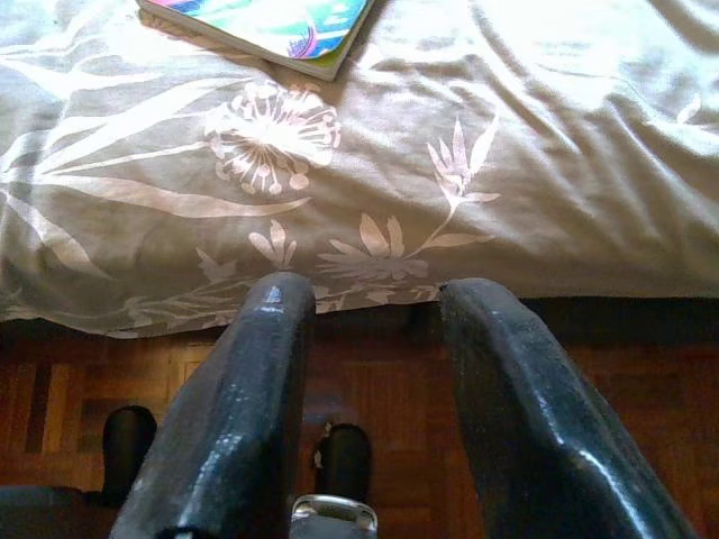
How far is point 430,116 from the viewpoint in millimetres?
278

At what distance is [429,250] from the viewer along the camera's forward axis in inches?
11.66

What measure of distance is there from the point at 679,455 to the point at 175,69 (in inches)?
34.40

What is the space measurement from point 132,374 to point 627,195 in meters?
0.700

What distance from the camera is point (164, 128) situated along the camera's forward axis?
277 millimetres

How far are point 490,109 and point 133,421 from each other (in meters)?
0.660

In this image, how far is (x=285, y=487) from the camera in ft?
0.211

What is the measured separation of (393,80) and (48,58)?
8.71 inches

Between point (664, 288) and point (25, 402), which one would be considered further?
point (25, 402)

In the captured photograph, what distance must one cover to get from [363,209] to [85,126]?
18.0 centimetres

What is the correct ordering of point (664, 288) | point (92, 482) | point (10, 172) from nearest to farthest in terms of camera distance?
point (10, 172)
point (664, 288)
point (92, 482)

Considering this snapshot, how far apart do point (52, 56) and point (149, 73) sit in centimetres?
6.6

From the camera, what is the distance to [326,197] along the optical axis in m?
0.279

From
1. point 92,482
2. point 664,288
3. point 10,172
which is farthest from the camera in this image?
point 92,482

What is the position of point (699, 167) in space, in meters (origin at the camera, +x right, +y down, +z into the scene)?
(0.209, -0.060, 0.275)

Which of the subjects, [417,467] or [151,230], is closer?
[151,230]

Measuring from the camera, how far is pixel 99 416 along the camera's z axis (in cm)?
68.9

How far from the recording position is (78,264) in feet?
0.945

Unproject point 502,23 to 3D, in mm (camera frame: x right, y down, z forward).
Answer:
(93, -157, 290)

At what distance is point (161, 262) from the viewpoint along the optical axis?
0.960ft

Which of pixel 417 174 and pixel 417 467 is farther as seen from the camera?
pixel 417 467

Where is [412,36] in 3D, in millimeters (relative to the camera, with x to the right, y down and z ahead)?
(34, -147, 288)

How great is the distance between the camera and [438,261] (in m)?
0.303
